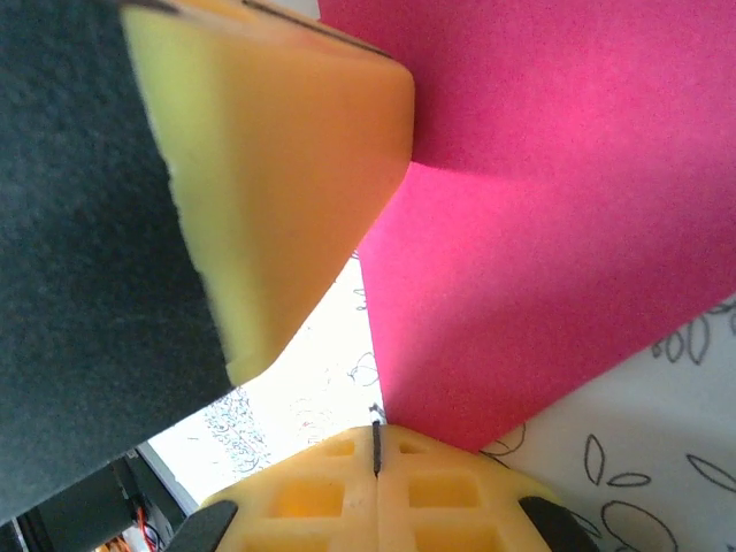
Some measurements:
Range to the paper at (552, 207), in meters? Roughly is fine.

0.05 m

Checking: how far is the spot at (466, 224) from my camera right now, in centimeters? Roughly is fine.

6 cm

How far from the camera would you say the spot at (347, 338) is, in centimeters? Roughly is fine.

9 cm

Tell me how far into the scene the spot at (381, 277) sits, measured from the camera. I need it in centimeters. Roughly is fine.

8 cm

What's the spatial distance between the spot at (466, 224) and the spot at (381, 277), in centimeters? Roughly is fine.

2 cm

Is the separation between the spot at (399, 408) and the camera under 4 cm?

No

